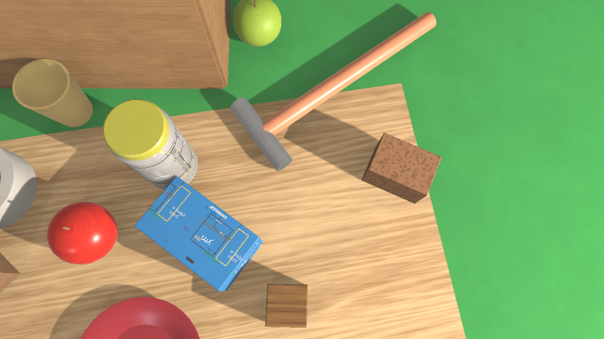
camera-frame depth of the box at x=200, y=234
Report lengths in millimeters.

486

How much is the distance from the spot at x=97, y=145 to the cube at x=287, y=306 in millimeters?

340

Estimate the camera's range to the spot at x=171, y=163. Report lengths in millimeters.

478

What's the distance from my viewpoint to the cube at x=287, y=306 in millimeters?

482

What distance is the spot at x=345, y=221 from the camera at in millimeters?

557

